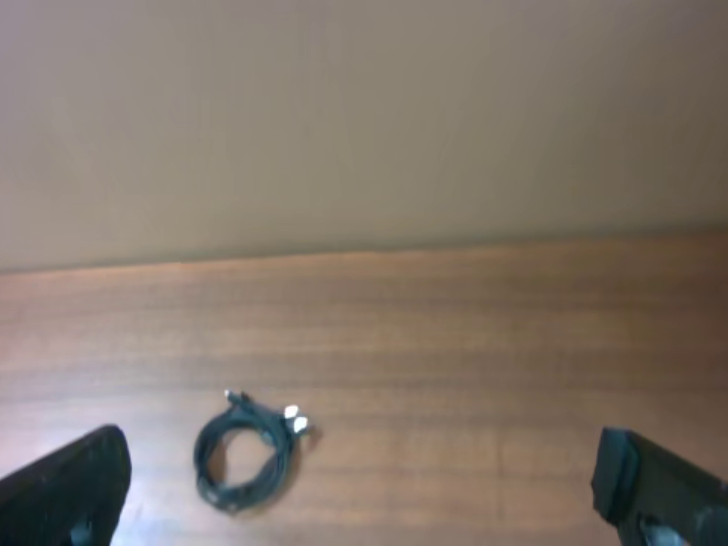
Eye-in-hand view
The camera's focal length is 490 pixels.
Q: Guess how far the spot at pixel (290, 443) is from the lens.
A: 538 mm.
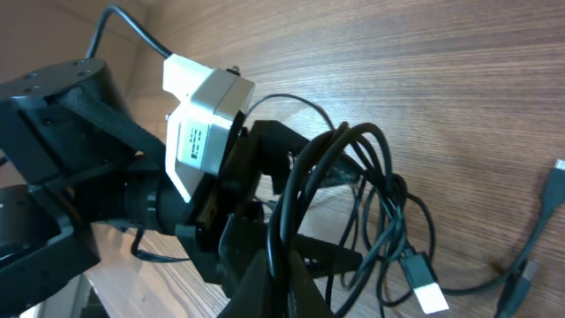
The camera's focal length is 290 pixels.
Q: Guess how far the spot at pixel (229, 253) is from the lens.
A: 146 mm.
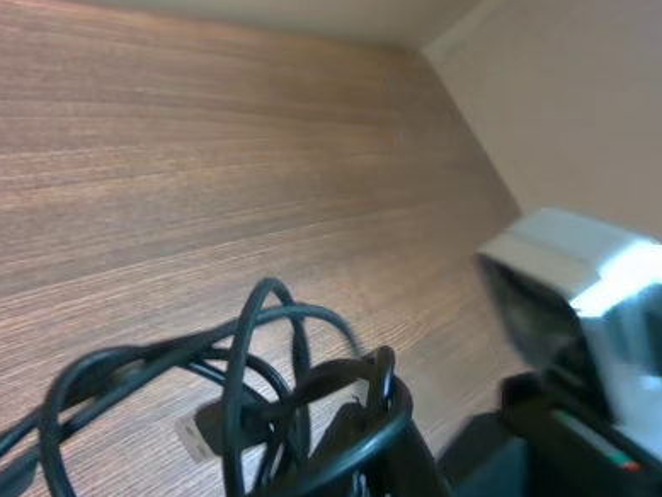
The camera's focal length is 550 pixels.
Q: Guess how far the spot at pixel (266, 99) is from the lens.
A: 569 mm.
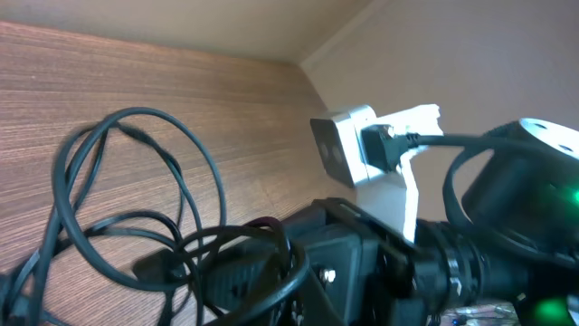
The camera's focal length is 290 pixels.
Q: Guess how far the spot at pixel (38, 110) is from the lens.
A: 316 mm.
